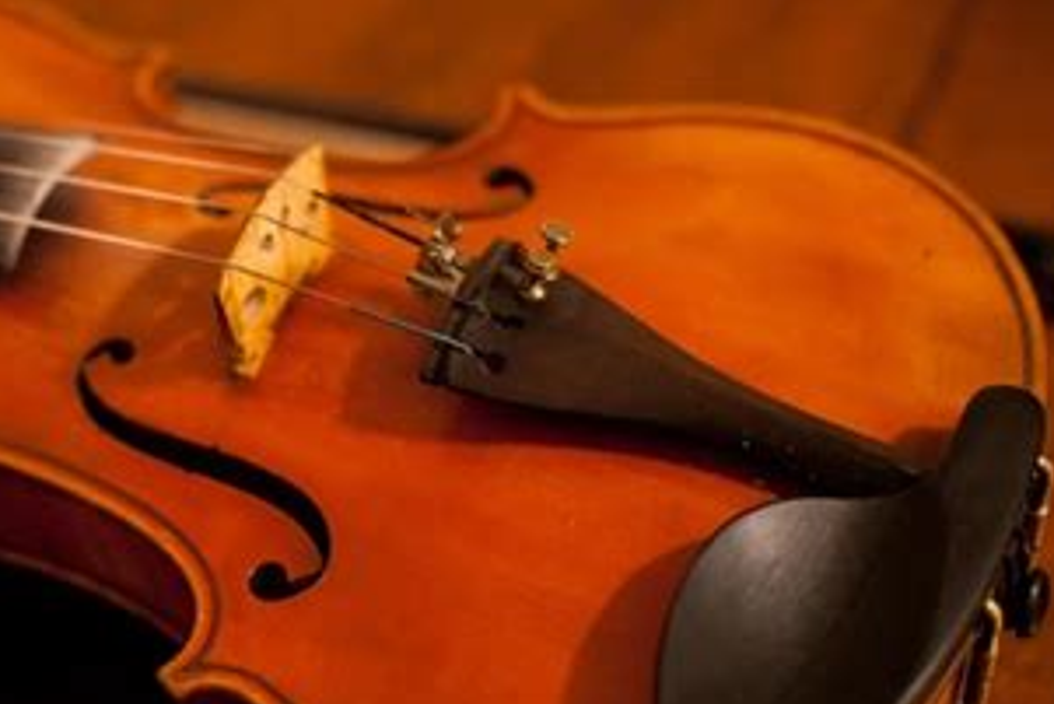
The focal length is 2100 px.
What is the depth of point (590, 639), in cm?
35.7
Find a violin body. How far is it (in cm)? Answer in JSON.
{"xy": [404, 471], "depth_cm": 38.6}
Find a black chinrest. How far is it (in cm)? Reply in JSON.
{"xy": [835, 621], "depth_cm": 34.1}
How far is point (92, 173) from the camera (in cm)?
46.0
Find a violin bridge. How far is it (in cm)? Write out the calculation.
Pixel: (274, 260)
Endpoints: (232, 369), (316, 148)
Apparent size = √((316 − 232)² + (369 − 148)²) = 236 px
True size ≈ 4.6 cm
Depth = focal length × true size / apparent size = 2100 × 4.6 / 236 = 40.9 cm
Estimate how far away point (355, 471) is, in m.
0.39
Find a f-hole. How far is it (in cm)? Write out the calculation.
Pixel: (215, 471)
Endpoints: (82, 362), (323, 572)
Apparent size = √((323 − 82)² + (572 − 362)²) = 320 px
True size ≈ 6.1 cm
Depth = focal length × true size / apparent size = 2100 × 6.1 / 320 = 40.0 cm
